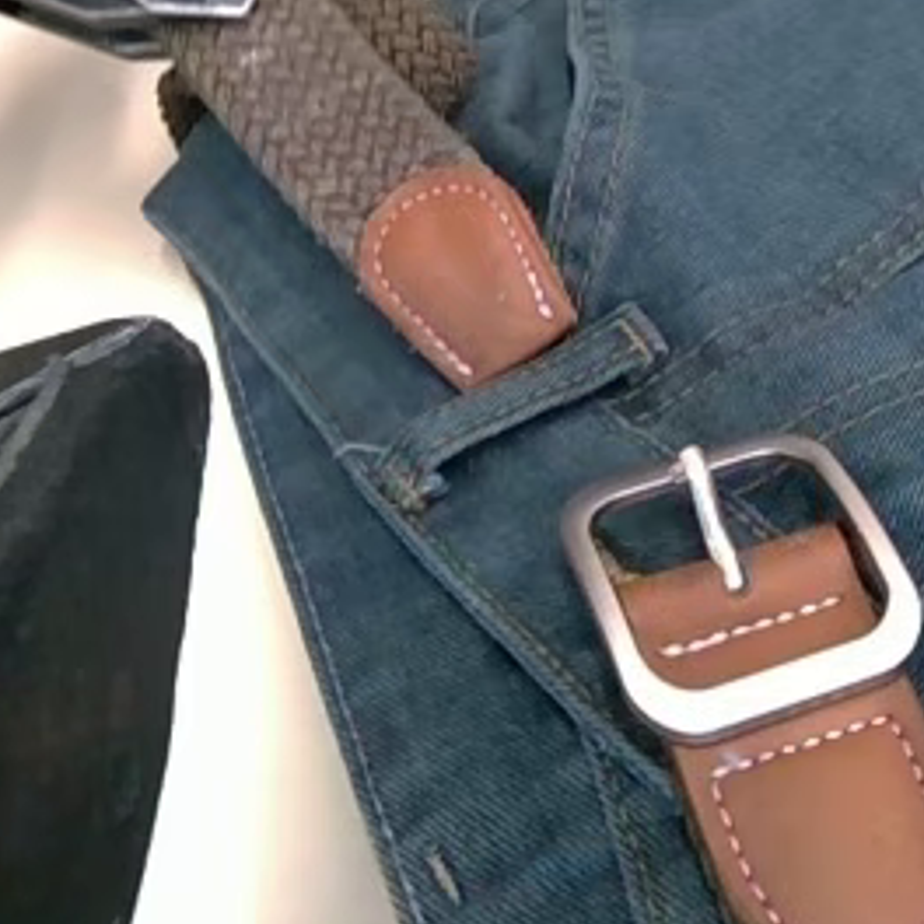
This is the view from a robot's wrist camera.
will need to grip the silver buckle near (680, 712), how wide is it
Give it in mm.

The width across the silver buckle near (680, 712) works out to 39 millimeters.

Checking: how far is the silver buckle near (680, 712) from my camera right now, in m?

Looking through the camera, the silver buckle near (680, 712) is about 0.170 meters away.

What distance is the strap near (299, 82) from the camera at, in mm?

The distance from the camera to the strap near (299, 82) is 257 millimeters.

